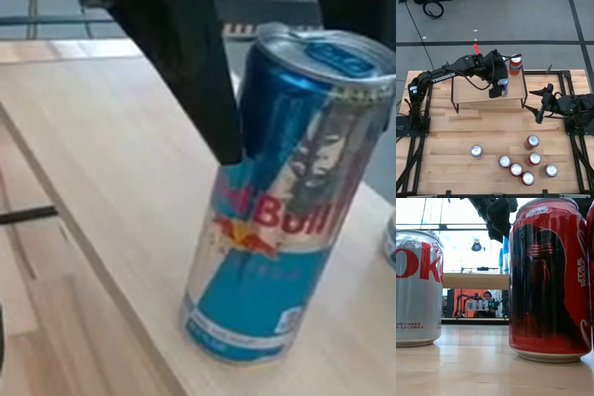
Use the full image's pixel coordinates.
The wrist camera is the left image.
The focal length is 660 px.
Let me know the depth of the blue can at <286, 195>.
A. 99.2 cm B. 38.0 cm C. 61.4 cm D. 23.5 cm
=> D
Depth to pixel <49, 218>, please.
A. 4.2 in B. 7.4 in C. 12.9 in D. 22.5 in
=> D
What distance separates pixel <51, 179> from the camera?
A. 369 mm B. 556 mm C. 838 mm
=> A
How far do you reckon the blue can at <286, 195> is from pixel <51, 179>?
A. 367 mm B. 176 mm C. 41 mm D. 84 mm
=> B
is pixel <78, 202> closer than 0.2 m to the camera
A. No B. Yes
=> A
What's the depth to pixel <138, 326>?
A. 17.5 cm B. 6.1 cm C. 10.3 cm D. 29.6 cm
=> D
